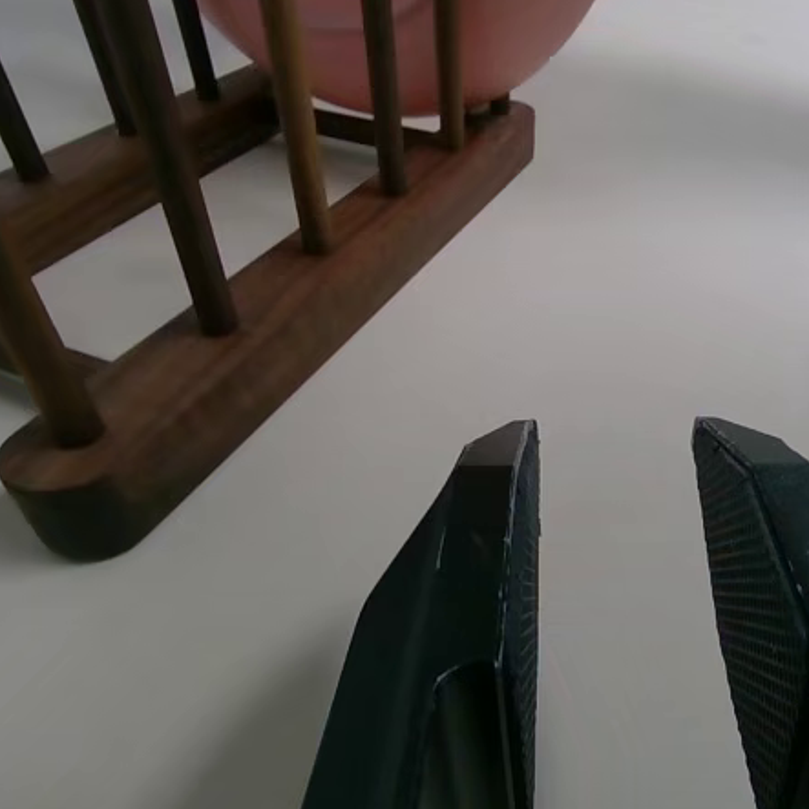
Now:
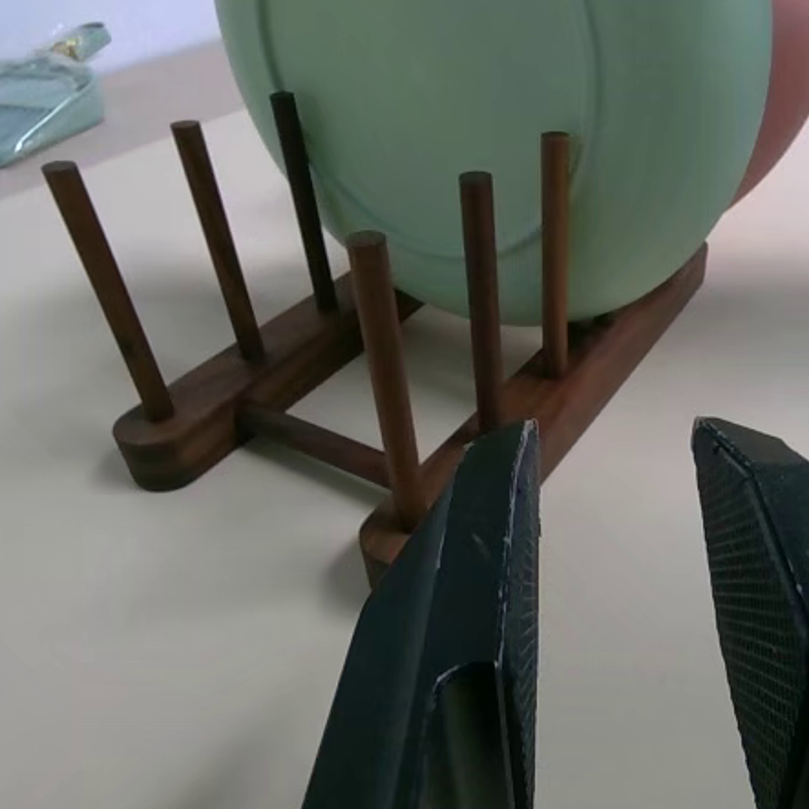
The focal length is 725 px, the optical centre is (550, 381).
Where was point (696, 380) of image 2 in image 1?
[504, 256]
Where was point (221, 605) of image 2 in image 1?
out of view
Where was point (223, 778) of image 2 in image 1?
out of view
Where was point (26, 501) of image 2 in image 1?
out of view
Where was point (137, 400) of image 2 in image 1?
out of view
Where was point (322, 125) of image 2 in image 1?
out of view
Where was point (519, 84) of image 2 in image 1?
out of view
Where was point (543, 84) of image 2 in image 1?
out of view
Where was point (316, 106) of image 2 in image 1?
out of view
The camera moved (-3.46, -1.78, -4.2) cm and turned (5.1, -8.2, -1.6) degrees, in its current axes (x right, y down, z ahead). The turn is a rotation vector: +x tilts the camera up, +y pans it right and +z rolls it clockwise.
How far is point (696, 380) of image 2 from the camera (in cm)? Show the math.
Same point in image 1: (504, 256)
Lens distortion: small
Without the rotation = (504, 256) rotated by (-5.1, 8.2, 1.6) degrees = (611, 322)
Shift in x = 611 - 696 = -85 px
Pixels from centre = 611 - 550 = 61 px
Depth = (focal length · move right - pixels from centre · move ahead) / shift = (725 · (-3.46) - 61 · (-4.2)) / (-85) = (-2508.5 - (-256.2)) / (-85) = -2252.3 / (-85) = 26.5 cm
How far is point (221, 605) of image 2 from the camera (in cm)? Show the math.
Same point in image 1: out of view, so can't triangulate
Depth by eye ≈ 18.5 cm
